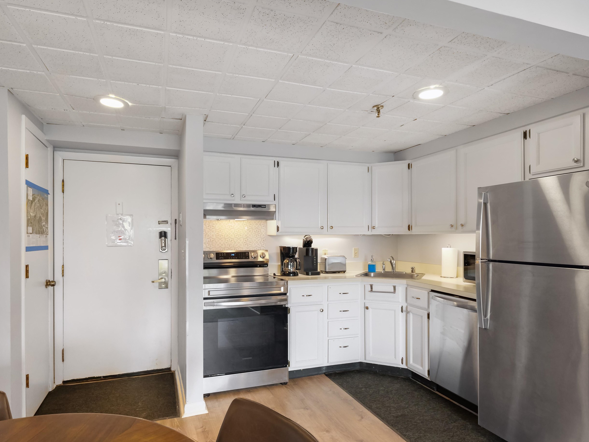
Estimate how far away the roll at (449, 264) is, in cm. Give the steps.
Endpoints: (449, 247), (449, 277)
True span ~ 29.1 cm
Span in the image = 277 - 247 = 30 px
Focal length ~ 340 px
Depth = focal length * true span / span in the image = 340 * 29.1 / 30 = 329.8 cm
